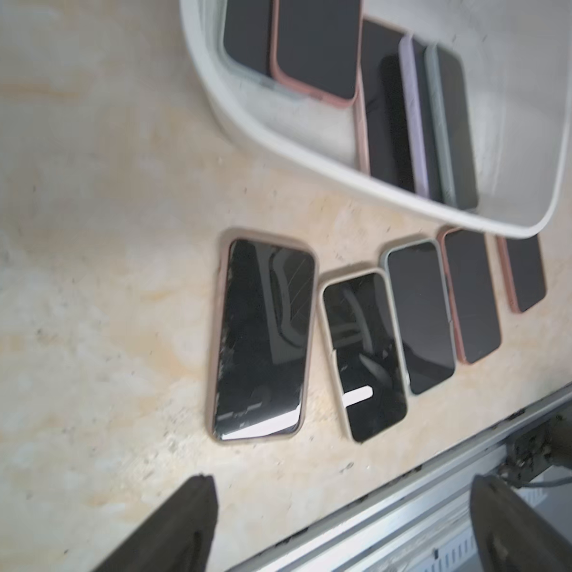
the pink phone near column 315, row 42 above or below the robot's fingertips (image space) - Above.
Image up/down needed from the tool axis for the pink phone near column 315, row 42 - Up.
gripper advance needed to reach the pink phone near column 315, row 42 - 26.1 cm.
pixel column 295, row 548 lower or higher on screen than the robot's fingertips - Lower.
